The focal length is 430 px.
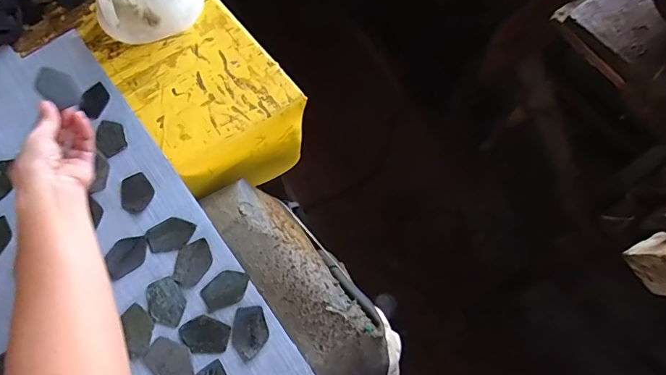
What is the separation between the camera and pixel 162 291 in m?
0.465

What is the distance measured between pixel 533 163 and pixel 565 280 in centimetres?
40.1

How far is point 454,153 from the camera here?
5.398 feet

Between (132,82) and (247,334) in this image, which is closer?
(247,334)

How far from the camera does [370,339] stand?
1.564 ft

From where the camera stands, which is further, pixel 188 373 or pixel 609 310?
pixel 609 310

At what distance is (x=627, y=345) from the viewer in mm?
1318

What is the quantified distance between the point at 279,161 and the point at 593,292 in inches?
48.24

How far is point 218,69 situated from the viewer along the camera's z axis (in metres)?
0.590

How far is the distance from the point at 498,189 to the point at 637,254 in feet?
4.134

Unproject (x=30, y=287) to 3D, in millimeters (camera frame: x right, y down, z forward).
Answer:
(-227, 75, 310)

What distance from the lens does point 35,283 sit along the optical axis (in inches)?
12.28

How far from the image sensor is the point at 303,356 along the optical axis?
1.498 ft

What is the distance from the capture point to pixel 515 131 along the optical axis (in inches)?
56.13

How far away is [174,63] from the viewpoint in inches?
23.46

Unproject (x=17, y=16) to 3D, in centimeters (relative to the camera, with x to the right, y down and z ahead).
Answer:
(-46.9, -25.4, 62.3)

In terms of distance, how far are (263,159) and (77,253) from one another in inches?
11.55

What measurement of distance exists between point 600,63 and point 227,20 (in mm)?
582

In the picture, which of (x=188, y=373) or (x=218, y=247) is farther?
(x=218, y=247)

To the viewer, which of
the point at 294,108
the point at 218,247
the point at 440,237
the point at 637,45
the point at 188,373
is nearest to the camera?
the point at 188,373

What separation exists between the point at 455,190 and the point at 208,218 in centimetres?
132.9

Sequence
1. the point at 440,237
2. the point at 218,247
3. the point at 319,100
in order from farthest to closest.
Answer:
the point at 319,100, the point at 440,237, the point at 218,247

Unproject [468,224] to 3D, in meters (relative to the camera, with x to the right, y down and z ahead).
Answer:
(0.510, 0.142, 1.638)
